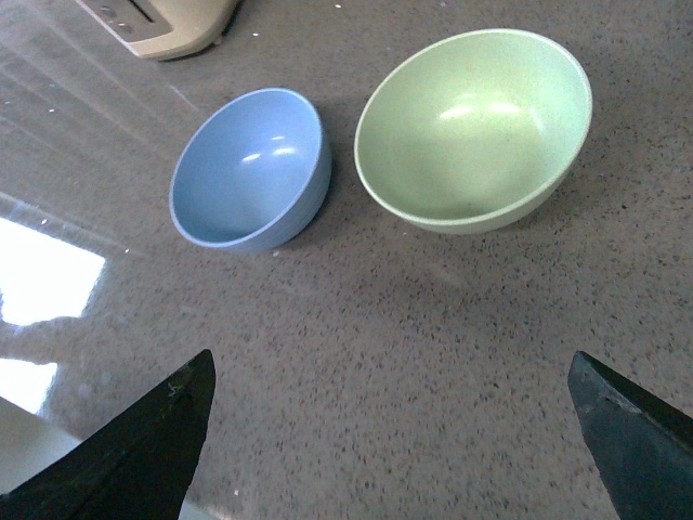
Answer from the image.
- To centre the green bowl at (470, 134) in view, should the wrist camera pan left or right?
A: left
B: right
- B
- Sorting detections by x ascending, would the green bowl at (470, 134) come before or after an object sitting exactly at the image centre?
A: before
B: after
- B
